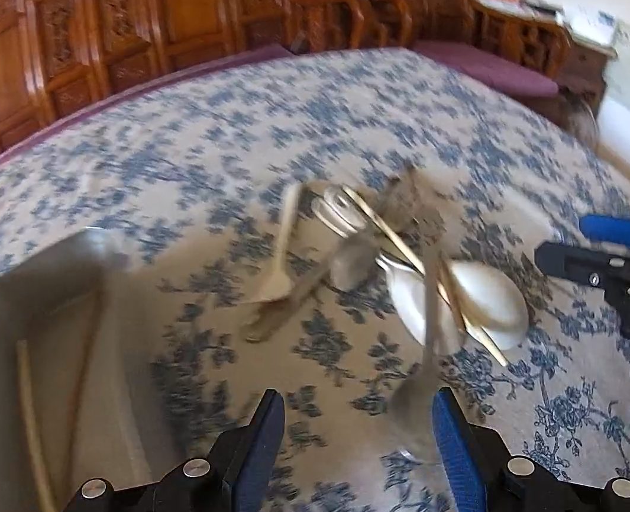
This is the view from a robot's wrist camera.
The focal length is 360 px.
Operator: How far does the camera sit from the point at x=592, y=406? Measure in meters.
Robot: 0.156 m.
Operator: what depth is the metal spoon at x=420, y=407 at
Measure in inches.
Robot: 6.8 in.
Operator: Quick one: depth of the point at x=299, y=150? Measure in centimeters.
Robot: 36.3 cm.
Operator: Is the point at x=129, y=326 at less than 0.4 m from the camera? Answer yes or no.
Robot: Yes.
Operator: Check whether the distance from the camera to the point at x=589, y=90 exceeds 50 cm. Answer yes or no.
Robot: Yes.
